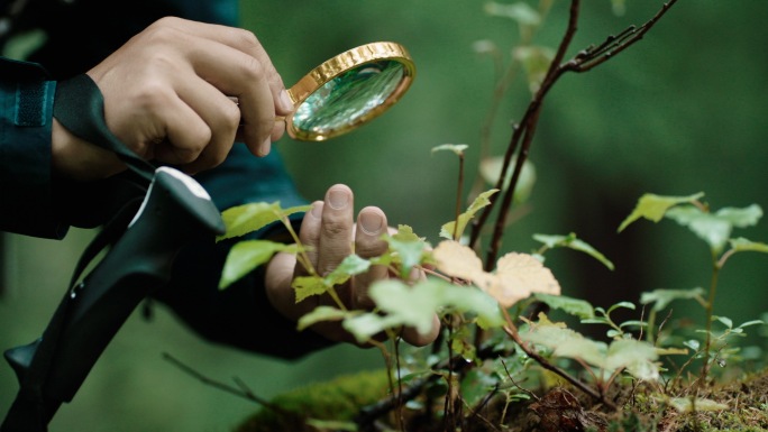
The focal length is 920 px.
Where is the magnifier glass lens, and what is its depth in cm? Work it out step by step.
Location: (348, 98)
Edge pixels: (295, 127), (403, 66)
Size in the image = √((403 − 295)² + (127 − 66)²) = 124 px
Physical size ≈ 6.2 cm
Distance = focal length × physical size ÷ size in the image = 920 × 6.2 ÷ 124 = 46.0 cm
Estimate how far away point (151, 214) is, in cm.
34.0
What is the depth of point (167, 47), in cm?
39.7
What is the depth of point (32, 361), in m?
0.338
